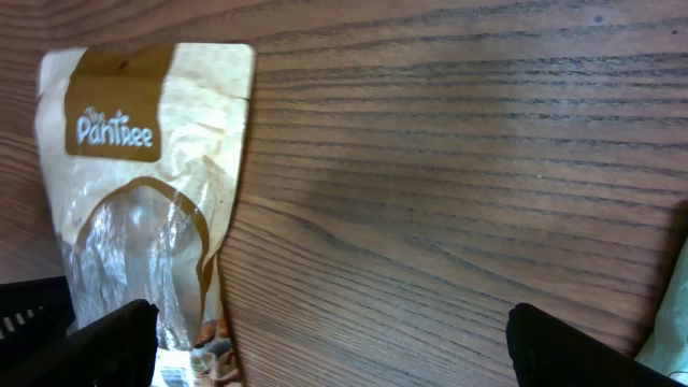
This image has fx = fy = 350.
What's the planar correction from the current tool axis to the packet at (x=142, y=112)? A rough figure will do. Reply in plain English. The alignment correction needed for the packet at (x=142, y=112) in the gripper's own frame is 0.10 m to the left and 0.03 m up.
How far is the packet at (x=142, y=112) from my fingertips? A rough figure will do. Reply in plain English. The Euclidean distance from the gripper fingertips to the packet at (x=142, y=112) is 0.15 m.
